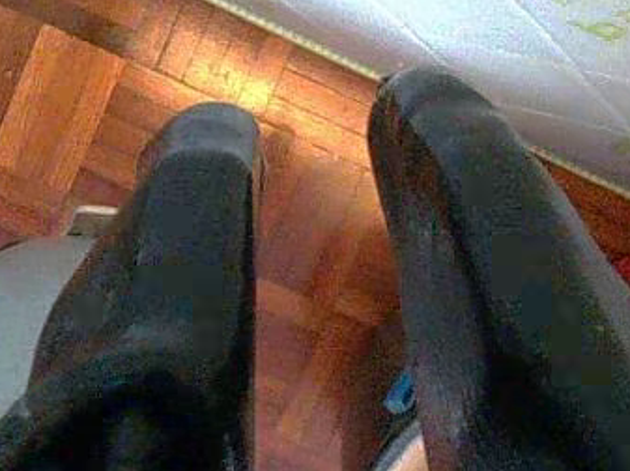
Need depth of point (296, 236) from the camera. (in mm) 684 millimeters
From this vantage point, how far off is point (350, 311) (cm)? 70.2 centimeters
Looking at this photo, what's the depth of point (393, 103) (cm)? 9.2 centimeters
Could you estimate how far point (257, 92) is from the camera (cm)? 66.3 centimeters
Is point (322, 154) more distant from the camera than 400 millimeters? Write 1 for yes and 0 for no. 1
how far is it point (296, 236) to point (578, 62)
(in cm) 36.2 centimeters
